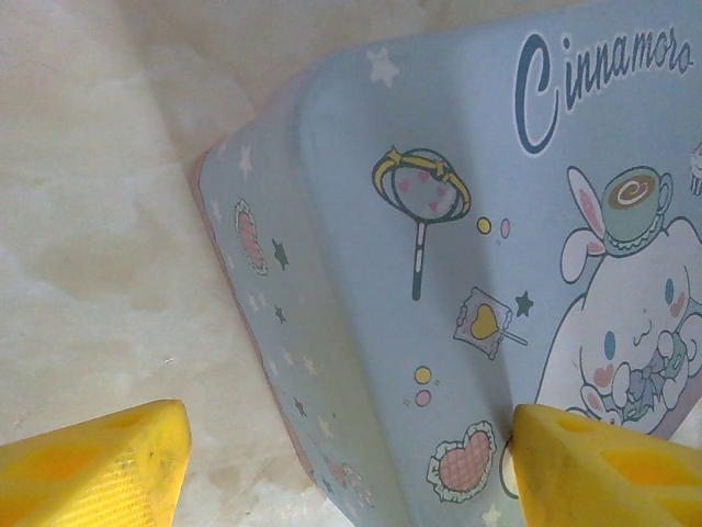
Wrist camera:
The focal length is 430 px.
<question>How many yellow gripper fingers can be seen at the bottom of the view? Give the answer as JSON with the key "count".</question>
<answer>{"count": 2}</answer>
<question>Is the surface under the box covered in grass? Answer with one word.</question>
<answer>No</answer>
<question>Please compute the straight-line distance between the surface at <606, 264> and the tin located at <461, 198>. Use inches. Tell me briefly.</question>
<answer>They're about 2.1 inches apart.</answer>
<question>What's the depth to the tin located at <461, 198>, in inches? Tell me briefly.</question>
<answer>3.1 inches, roughly.</answer>
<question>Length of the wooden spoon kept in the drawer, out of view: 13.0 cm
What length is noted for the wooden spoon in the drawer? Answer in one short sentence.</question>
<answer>The wooden spoon's noted length is 13.0 cm.</answer>
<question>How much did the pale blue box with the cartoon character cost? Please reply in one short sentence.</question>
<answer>The photo can't tell me what the box cost.</answer>
